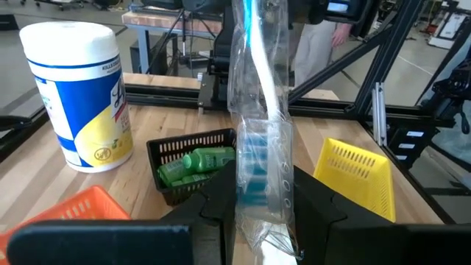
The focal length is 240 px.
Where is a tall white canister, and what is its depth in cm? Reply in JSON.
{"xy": [71, 48], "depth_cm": 28.5}
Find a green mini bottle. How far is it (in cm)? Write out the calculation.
Position in the image: (207, 159)
Edges: (209, 147), (209, 170)
Size in pixels = 170 - 147 = 23 px
Actual size ≈ 3.8 cm
Depth = focal length × actual size / size in pixels = 240 × 3.8 / 23 = 39.7 cm
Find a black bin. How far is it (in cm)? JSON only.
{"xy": [167, 149], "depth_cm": 41.0}
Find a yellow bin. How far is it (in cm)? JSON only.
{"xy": [352, 169], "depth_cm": 45.5}
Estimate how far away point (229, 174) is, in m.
0.091
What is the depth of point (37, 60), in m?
0.286
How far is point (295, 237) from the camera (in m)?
0.084
